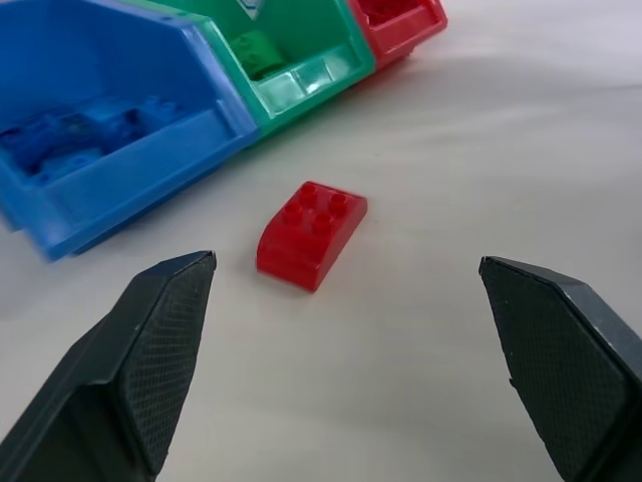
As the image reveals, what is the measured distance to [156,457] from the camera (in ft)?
0.22

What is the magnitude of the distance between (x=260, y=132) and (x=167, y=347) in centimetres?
17.4

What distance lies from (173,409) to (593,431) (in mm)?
72

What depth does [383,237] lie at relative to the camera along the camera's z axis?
20.1 centimetres

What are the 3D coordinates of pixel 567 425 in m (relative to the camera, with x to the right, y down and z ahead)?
(0.043, 0.032, 0.067)

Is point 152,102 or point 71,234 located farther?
point 152,102

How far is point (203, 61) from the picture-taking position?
21.1cm

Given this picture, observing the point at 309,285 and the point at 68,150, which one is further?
the point at 68,150

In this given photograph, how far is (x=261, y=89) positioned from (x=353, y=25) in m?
0.10

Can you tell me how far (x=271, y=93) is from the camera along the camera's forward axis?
232 millimetres

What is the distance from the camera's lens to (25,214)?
15.9 cm

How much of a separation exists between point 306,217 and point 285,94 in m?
0.10

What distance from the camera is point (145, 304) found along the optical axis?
0.07 metres

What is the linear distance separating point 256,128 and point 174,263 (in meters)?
0.15

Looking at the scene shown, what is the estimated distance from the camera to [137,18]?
0.23 meters

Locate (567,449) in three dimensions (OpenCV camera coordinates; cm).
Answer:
(4.3, 3.6, 6.7)

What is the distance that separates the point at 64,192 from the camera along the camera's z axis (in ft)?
0.54

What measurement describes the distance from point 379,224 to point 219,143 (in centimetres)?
9.4

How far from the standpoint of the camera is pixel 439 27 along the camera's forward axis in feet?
1.10

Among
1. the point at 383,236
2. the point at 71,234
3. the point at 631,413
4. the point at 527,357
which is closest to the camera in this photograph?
the point at 631,413

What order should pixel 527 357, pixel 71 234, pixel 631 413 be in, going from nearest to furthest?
pixel 631 413 < pixel 527 357 < pixel 71 234

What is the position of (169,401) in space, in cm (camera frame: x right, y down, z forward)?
(-2.8, 2.9, 7.1)

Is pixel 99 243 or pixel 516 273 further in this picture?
pixel 99 243
